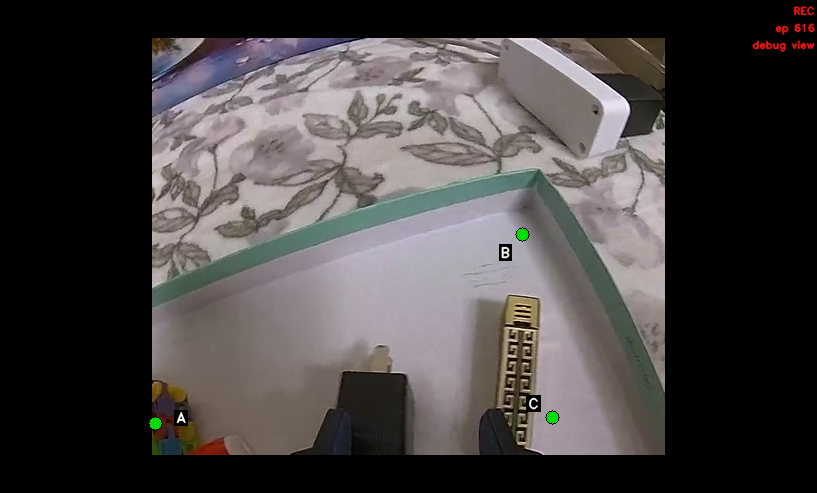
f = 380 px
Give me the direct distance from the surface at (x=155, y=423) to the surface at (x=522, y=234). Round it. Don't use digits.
Twenty-one centimetres.
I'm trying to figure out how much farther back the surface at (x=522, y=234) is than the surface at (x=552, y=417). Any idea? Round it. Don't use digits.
Six centimetres.
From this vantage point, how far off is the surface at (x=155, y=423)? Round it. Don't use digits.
Thirteen centimetres.
